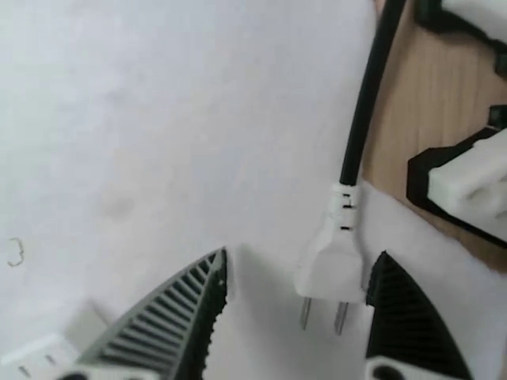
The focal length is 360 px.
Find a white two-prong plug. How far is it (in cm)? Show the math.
Position in the image: (329, 268)
Endpoints: (300, 261), (362, 258)
Apparent span = sqrt((362 - 300)**2 + (261 - 258)**2) = 62 px
Physical span ~ 2.1 cm
Distance from the camera = focal length * physical span / apparent span = 360 * 2.1 / 62 = 12.2 cm
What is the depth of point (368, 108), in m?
0.108
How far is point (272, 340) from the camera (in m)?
0.146
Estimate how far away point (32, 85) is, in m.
0.112
